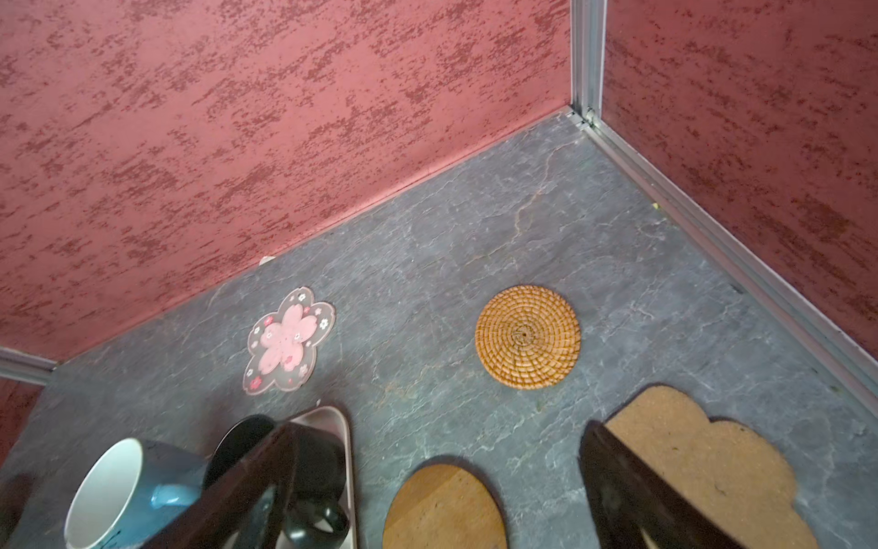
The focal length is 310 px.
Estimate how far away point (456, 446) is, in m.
0.30
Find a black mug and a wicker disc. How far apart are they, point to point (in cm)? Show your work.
Black mug: at (321, 473), depth ≈ 29.1 cm
Wicker disc: at (528, 341), depth ≈ 32.0 cm
Offset across the image ≈ 23.2 cm
Depth offset = 32.0 - 29.1 = 2.9 cm
Total distance = sqrt(offset across the image^2 + depth offset^2) = sqrt(23.2^2 + 2.9^2) = 23.4 cm
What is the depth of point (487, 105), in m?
0.49
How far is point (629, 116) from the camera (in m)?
0.44
